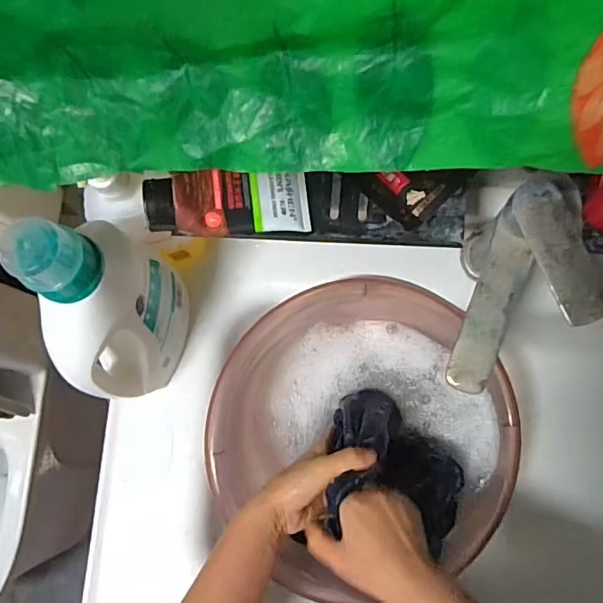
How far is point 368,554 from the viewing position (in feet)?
1.308

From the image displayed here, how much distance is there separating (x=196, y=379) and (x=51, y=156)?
1.340 ft

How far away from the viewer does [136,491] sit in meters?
0.538

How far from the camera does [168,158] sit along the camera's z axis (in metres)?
0.180

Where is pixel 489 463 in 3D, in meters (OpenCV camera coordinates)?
(0.214, 0.184, 0.548)

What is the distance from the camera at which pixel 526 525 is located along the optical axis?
62.5 cm

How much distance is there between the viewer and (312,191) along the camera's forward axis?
439mm

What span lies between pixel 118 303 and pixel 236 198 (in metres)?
0.128

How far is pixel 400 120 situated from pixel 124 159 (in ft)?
0.310

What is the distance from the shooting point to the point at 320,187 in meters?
0.441

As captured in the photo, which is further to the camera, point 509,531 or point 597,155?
point 509,531

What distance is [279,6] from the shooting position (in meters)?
0.135

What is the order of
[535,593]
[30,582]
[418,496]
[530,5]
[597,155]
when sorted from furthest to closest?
1. [30,582]
2. [535,593]
3. [418,496]
4. [597,155]
5. [530,5]

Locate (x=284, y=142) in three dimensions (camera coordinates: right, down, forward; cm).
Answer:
(-0.5, -5.2, 17.1)

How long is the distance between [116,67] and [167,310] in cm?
36.7

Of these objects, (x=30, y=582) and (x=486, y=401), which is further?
(x=30, y=582)

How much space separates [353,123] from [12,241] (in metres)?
0.270

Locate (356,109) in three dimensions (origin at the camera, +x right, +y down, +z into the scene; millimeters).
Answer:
(18, -60, 162)

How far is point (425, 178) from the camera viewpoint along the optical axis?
1.397 feet

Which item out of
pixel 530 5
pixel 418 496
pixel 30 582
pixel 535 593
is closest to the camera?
pixel 530 5

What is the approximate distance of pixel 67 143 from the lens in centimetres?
17.9

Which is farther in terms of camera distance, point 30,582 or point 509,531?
point 30,582

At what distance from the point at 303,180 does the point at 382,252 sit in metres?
0.198
